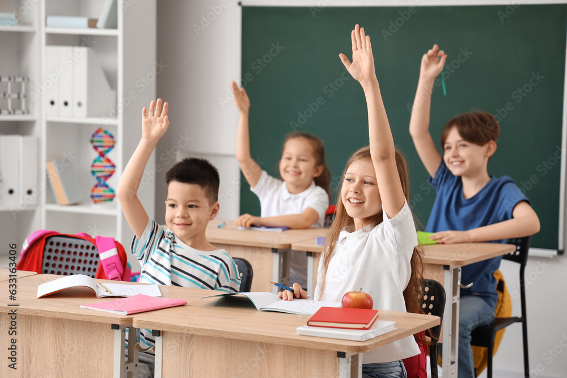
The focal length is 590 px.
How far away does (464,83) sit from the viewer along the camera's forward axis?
12.5 feet

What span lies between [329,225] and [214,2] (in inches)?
81.8

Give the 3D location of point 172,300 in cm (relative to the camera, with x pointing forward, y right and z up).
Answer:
(162, -31, -31)

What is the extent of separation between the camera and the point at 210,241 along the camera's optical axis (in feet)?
9.54

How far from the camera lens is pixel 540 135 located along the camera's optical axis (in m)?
3.58

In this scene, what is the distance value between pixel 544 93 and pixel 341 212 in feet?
7.23

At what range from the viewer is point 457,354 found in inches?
101

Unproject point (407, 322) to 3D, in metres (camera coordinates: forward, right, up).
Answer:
(1.45, 0.31, -0.33)

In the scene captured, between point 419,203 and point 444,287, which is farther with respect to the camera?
point 419,203

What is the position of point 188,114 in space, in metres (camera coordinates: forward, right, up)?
(4.61, -0.75, 0.58)

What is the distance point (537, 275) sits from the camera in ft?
12.0

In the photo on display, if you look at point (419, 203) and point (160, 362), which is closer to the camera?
point (160, 362)

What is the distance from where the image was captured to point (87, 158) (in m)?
4.33

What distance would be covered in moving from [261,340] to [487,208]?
1942 mm

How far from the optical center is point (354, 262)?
1.80 metres

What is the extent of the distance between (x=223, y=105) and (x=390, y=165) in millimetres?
2991

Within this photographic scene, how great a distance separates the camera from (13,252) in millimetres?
2055

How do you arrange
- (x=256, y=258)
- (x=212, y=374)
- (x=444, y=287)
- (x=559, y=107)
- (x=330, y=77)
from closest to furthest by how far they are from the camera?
(x=212, y=374)
(x=444, y=287)
(x=256, y=258)
(x=559, y=107)
(x=330, y=77)

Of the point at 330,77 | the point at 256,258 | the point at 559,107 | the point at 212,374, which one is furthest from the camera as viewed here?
the point at 330,77

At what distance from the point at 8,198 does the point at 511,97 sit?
330 centimetres

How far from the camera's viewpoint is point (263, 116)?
4391 millimetres

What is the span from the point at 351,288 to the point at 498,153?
230 centimetres
